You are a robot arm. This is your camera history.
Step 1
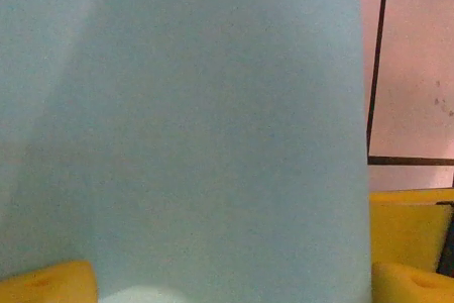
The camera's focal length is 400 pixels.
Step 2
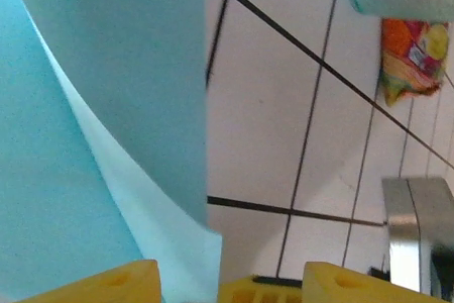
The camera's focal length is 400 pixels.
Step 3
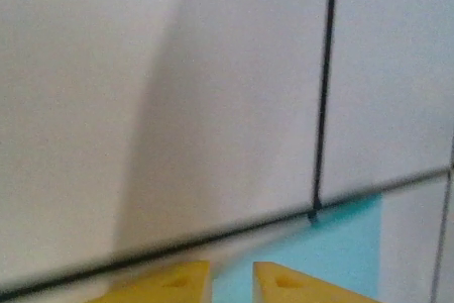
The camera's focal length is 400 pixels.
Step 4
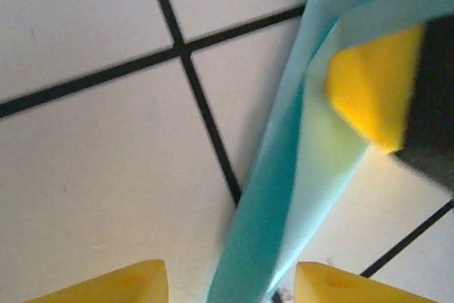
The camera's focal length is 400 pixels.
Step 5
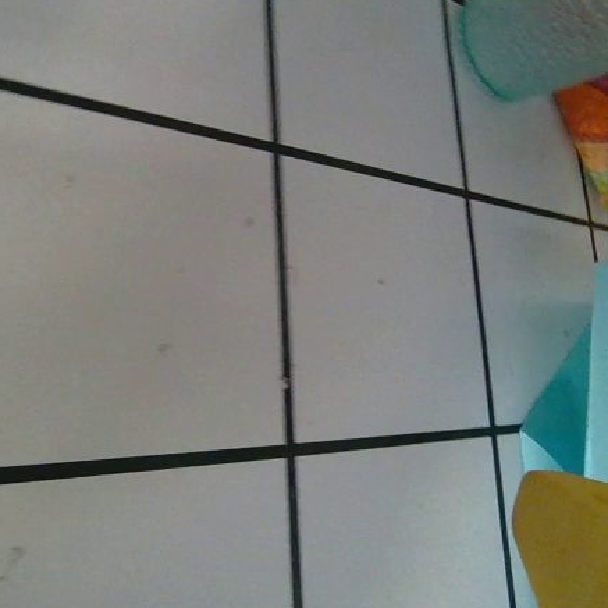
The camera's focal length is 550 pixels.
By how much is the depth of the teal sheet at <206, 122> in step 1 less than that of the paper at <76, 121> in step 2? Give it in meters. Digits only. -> 0.045
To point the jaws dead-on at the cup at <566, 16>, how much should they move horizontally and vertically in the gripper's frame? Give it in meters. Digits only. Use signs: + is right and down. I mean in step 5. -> (0.126, -0.076)
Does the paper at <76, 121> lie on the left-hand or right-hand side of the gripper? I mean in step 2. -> left
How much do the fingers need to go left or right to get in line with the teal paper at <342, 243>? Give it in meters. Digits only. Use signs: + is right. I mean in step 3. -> 0.037
